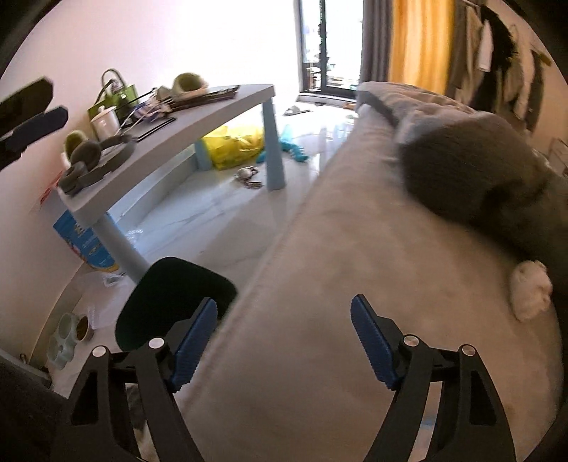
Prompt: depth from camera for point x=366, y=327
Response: 9.0 centimetres

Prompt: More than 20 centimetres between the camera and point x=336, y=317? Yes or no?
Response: no

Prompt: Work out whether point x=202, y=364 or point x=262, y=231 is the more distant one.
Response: point x=262, y=231

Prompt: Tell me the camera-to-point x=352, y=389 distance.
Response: 11.1 centimetres

